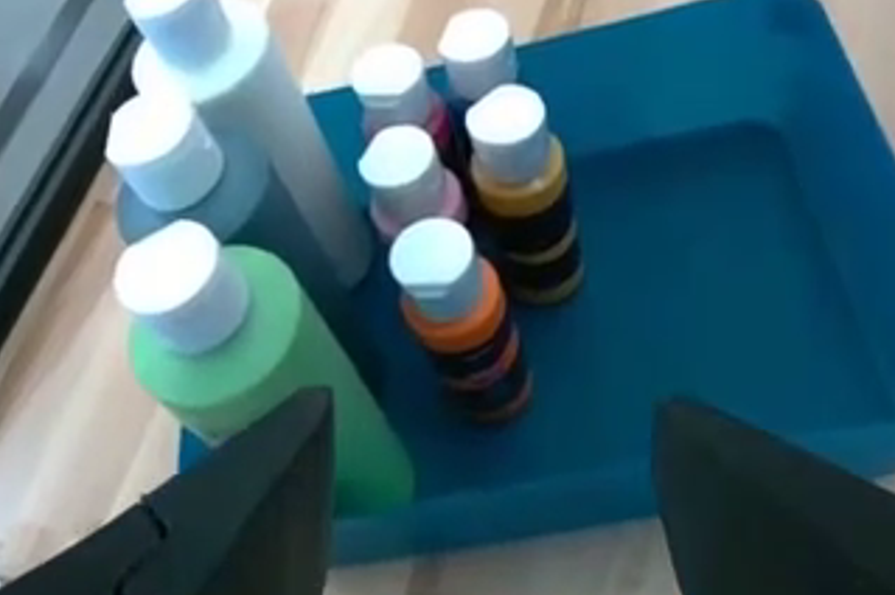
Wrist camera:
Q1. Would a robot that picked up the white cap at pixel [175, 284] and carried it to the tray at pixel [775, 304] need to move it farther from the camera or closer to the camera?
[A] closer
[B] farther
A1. B

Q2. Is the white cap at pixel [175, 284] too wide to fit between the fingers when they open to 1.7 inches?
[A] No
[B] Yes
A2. A

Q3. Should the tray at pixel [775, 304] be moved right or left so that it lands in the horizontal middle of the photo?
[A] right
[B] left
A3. B

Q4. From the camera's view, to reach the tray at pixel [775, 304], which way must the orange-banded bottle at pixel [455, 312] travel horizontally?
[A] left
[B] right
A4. B

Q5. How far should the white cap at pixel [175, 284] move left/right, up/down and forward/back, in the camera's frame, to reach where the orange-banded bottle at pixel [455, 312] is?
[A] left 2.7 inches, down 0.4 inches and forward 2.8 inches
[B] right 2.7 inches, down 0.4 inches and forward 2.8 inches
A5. B

